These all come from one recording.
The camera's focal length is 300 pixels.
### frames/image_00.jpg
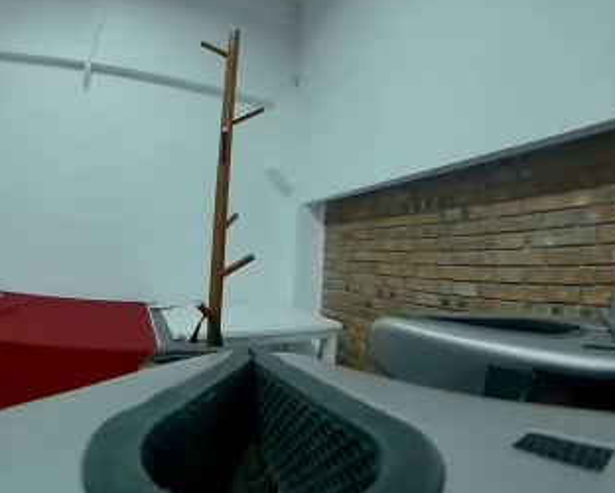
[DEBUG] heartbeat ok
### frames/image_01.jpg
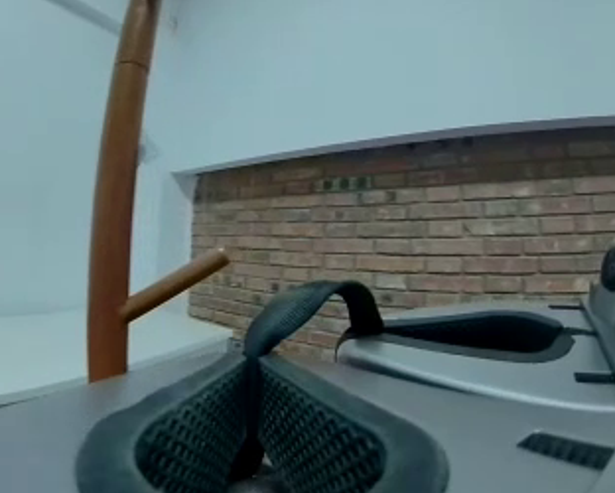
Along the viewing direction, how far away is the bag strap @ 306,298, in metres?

approximately 0.12 metres

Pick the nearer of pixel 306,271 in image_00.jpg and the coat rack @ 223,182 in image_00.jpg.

the coat rack @ 223,182 in image_00.jpg

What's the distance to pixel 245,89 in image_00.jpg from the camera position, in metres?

approximately 1.79 metres

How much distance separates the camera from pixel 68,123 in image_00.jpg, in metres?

approximately 1.23 metres

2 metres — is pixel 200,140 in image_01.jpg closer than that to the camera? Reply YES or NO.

YES

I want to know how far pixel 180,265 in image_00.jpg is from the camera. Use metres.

approximately 1.63 metres

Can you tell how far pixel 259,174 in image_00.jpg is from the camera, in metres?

approximately 1.88 metres

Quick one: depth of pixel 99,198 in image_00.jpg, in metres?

approximately 1.37 metres

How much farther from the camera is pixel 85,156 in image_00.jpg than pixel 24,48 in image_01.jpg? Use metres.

0.63 metres

